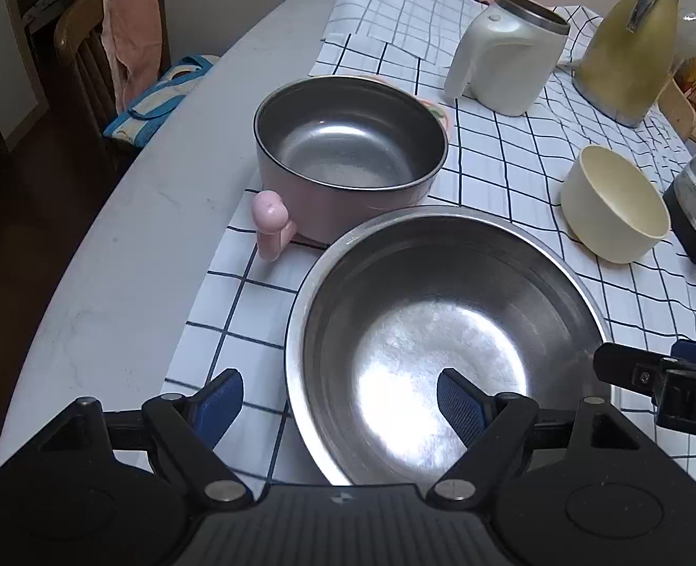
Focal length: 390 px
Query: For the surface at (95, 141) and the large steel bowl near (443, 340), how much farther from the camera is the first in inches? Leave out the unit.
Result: 15.1
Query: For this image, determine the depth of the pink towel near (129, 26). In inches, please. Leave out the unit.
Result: 24.6
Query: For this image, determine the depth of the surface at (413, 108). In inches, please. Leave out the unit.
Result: 10.0
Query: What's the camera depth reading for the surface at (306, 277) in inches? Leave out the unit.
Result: 7.5
